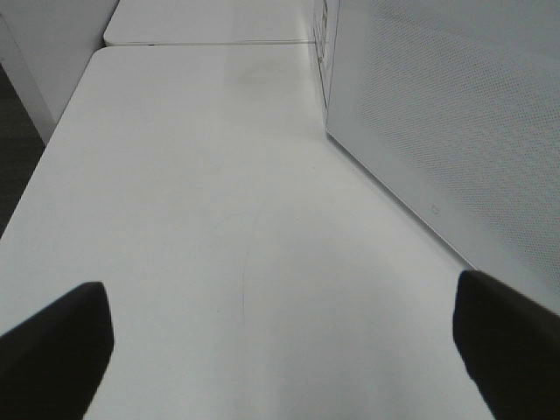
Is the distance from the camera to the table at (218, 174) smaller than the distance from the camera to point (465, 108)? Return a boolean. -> False
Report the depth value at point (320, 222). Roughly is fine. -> Around 46 cm
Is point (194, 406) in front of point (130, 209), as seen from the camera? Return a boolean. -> True
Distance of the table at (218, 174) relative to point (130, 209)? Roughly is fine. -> Around 10 cm
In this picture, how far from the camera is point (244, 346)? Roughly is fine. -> Around 37 cm
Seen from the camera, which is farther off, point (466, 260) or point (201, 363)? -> Point (466, 260)
